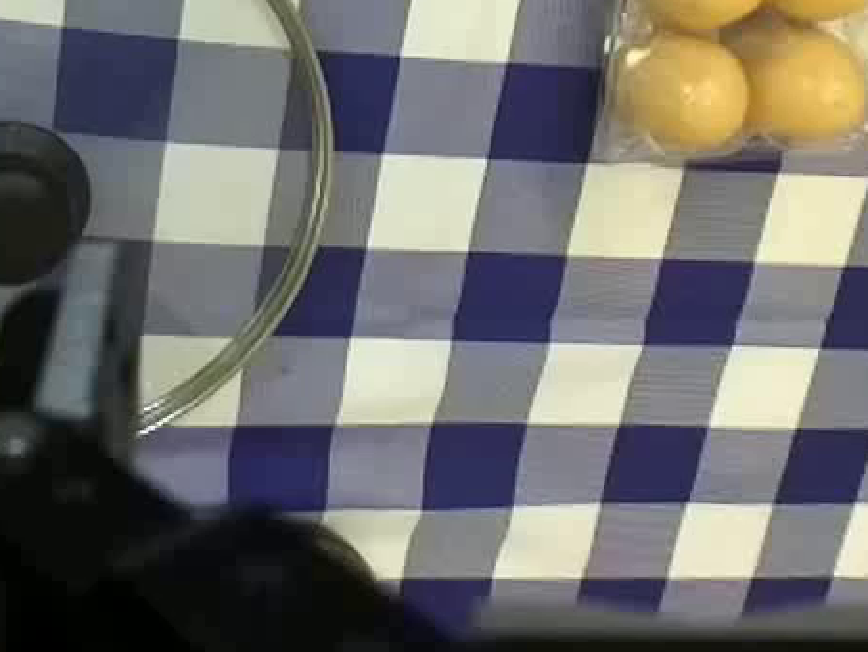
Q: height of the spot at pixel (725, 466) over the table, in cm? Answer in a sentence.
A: It's 0.0 cm up.
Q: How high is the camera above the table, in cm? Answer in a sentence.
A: The camera is at 49.4 cm.
